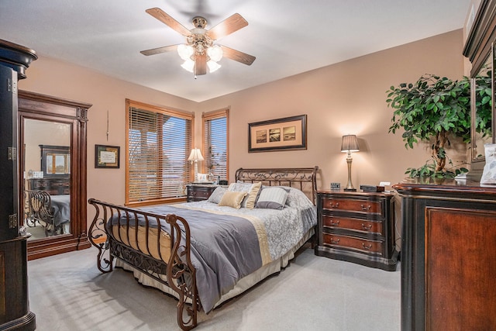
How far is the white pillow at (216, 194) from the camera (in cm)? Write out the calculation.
Edge pixels: (222, 186), (212, 203)
Real span ≈ 32.6 cm
Span in pixels = sqrt((222 - 212)^2 + (203 - 186)^2) = 20 px
Focal length ≈ 240 px
Depth = focal length * real span / span in pixels = 240 * 32.6 / 20 = 391.2 cm
